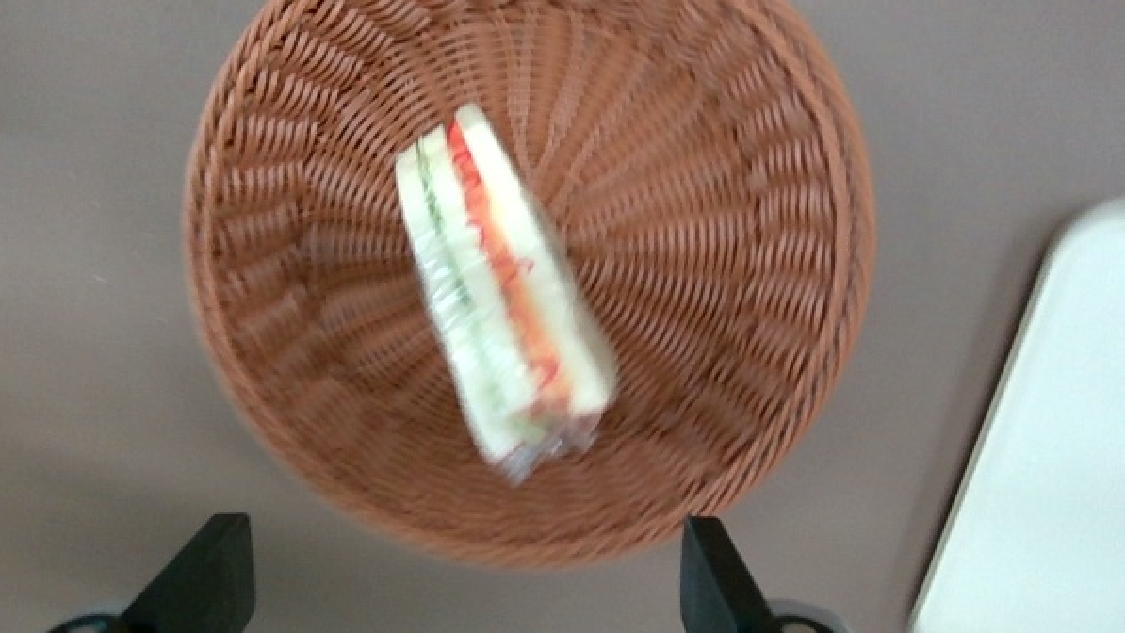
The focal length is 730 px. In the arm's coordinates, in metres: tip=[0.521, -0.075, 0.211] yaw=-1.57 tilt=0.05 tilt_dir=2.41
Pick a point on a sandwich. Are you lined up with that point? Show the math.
Sandwich: pixel (500, 285)
Spot straight below the gripper: (498, 392)
Error right in the picture ≈ -0.001 m
Error up in the picture ≈ 0.032 m
Picture right, in the arm's axes = (cos(yaw), sin(yaw)) = (cos(-1.57), sin(-1.57)) = (0.001, -1.000)
Picture up, in the arm's axes = (-sin(yaw), cos(yaw)) = (1.000, 0.001)
Move = error right × picture right + error up × picture up = -0.001 × (0.001, -1.000) + 0.032 × (1.000, 0.001) = (0.032, 0.001) m
Goal = tip + move = (0.521, -0.075) + (0.032, 0.001) = (0.553, -0.074) m
Distance to move = √(0.032² + 0.001²) = 0.032 m
Lined up (within 0.02 m)? 0.032 ≥ 0.02, so no
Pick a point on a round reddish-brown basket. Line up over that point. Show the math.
Round reddish-brown basket: pixel (298, 78)
Spot straight below the gripper: (498, 392)
Error right in the picture ≈ -0.091 m
Error up in the picture ≈ 0.112 m
Picture right, in the arm's axes = (cos(yaw), sin(yaw)) = (cos(-1.57), sin(-1.57)) = (0.001, -1.000)
Picture up, in the arm's axes = (-sin(yaw), cos(yaw)) = (1.000, 0.001)
Move = error right × picture right + error up × picture up = -0.091 × (0.001, -1.000) + 0.112 × (1.000, 0.001) = (0.112, 0.091) m
Goal = tip + move = (0.521, -0.075) + (0.112, 0.091) = (0.633, 0.016) m
Distance to move = √(0.112² + 0.091²) = 0.144 m
Lined up to begin with (within 0.02 m)? 0.144 ≥ 0.02, so no
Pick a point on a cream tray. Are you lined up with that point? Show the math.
Cream tray: pixel (1050, 490)
Spot straight below the gripper: (498, 392)
Error right in the picture ≈ 0.280 m
Error up in the picture ≈ -0.098 m
Picture right, in the arm's axes = (cos(yaw), sin(yaw)) = (cos(-1.57), sin(-1.57)) = (0.001, -1.000)
Picture up, in the arm's axes = (-sin(yaw), cos(yaw)) = (1.000, 0.001)
Move = error right × picture right + error up × picture up = 0.280 × (0.001, -1.000) + (-0.098) × (1.000, 0.001) = (-0.098, -0.280) m
Goal = tip + move = (0.521, -0.075) + (-0.098, -0.280) = (0.423, -0.355) m
Distance to move = √((-0.098)² + (-0.280)²) = 0.297 m
Lined up (within 0.02 m)? 0.297 ≥ 0.02, so no
